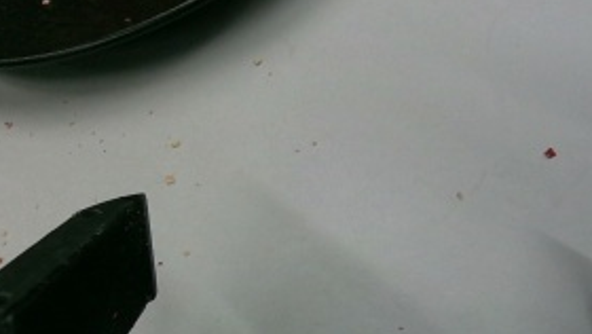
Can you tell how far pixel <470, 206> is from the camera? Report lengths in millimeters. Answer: I'd estimate 113 millimeters.
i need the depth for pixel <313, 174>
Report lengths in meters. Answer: I'd say 0.13 meters.
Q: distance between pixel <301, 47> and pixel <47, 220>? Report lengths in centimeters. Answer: That's roughly 10 centimeters.
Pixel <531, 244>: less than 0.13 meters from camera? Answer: Yes
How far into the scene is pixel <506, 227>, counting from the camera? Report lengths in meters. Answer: 0.11 meters or so.
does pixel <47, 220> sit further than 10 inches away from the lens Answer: No
